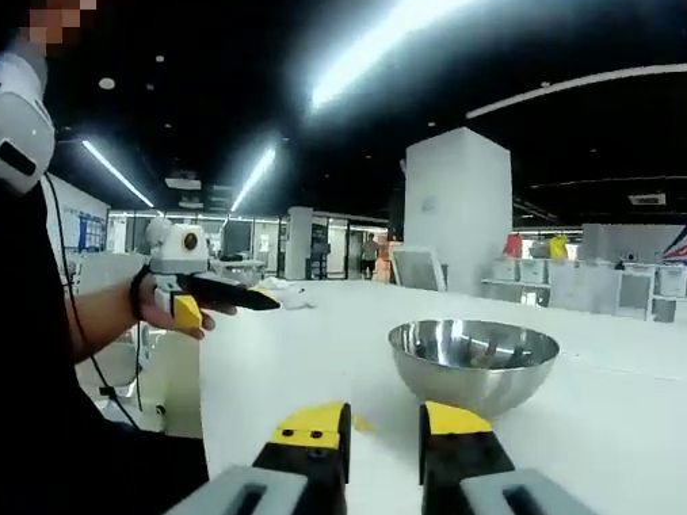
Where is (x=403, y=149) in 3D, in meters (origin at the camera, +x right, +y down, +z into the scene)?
(0.906, -1.727, 4.260)

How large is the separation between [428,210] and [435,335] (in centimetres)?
335.3

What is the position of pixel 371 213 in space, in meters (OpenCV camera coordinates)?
(0.596, -0.941, 6.029)

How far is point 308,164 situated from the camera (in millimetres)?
5088

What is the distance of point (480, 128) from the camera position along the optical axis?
325.3cm

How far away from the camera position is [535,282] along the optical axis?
7.318 ft

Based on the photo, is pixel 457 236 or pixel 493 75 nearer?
pixel 493 75

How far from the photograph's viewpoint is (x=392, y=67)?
2.378 metres

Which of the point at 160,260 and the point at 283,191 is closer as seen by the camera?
the point at 160,260

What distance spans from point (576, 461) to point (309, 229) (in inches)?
263.09

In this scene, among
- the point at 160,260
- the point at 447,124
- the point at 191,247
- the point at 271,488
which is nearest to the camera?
the point at 271,488

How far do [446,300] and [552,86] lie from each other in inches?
103.00

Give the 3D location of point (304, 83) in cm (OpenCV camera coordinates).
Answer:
(-49.9, -190.9, 272.0)

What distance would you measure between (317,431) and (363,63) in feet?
8.746

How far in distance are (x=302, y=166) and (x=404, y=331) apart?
521.2 centimetres

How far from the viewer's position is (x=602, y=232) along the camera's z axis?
5077 mm

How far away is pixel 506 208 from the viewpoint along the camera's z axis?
3.386 m

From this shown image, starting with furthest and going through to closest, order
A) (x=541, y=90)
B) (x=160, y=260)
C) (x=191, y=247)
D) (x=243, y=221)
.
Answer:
(x=243, y=221) → (x=541, y=90) → (x=191, y=247) → (x=160, y=260)

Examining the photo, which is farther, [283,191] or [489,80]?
[283,191]

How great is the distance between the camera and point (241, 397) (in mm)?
309

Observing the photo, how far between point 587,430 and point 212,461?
0.372 m

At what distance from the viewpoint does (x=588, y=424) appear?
0.184 meters

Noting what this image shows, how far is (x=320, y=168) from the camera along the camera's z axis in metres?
5.270
